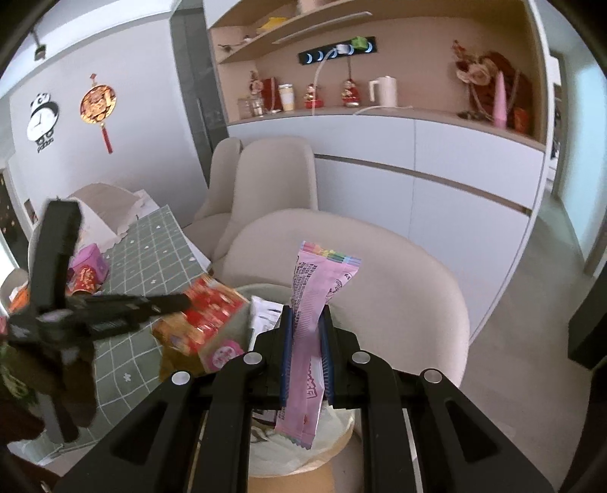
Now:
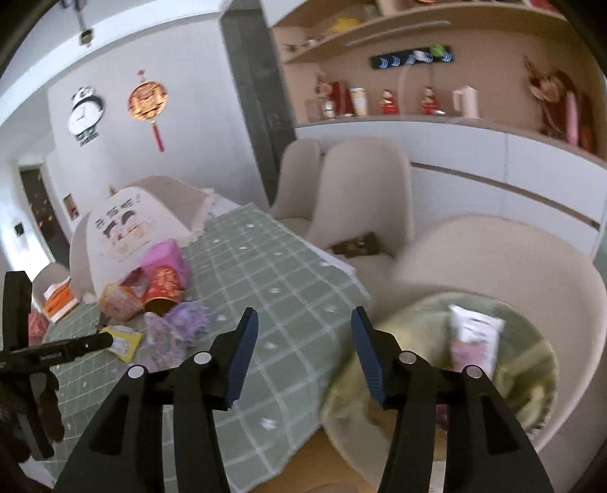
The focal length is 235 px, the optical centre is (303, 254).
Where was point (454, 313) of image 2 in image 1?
[253, 303]
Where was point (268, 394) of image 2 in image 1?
[130, 357]
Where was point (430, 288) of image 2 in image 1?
[246, 280]
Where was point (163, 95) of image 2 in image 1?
[112, 98]
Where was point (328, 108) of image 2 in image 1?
[258, 105]
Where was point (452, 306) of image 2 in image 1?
[253, 296]
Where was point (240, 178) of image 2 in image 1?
[184, 175]
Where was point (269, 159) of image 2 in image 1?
[209, 156]
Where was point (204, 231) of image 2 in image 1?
[126, 233]
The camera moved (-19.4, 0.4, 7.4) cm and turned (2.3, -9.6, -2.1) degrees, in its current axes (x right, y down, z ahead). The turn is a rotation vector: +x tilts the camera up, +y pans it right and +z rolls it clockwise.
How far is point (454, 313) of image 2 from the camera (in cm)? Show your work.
In image 1: (253, 303)
Lens distortion: too large to triangulate
Depth ≈ 22.7 cm
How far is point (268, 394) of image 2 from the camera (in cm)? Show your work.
In image 1: (130, 357)
Lens distortion: too large to triangulate
Depth ≈ 23.2 cm
